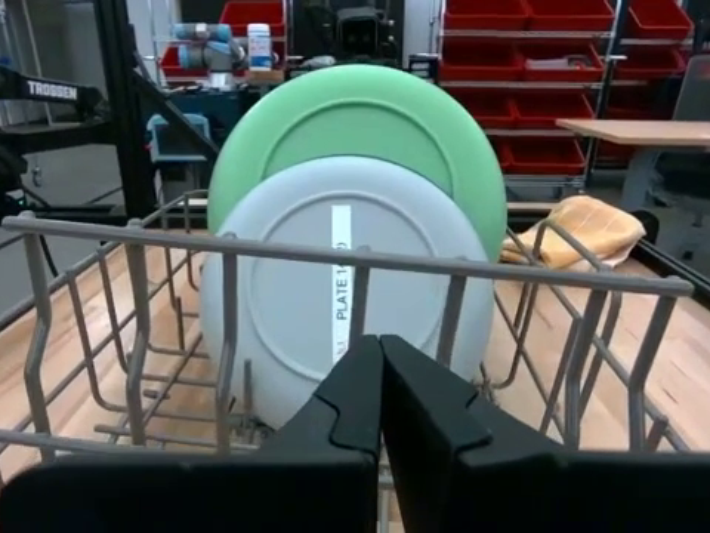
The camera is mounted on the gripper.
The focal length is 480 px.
**Question:** Checking: how far is the light green plate at 361,110 from my camera right now?
**Answer:** about 0.337 metres

**Question:** Which is at a greater distance from the camera, the pale blue-grey plate at 287,296 or the point at 527,136?
**Answer:** the point at 527,136

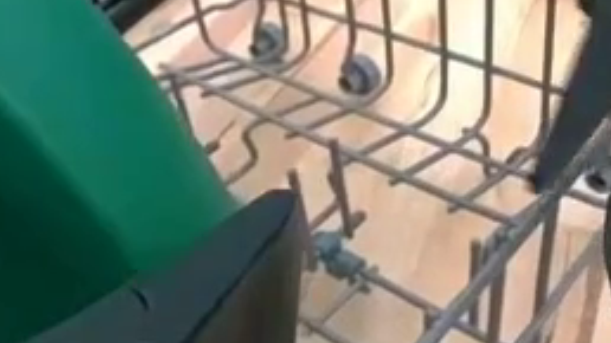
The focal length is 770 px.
**Question:** Checking: how far is the point at 484,178 from my camera right now?
**Answer:** about 0.430 metres

**Question:** Which is at a greater distance from the camera, the point at 256,39 or the point at 602,202?
**Answer:** the point at 256,39

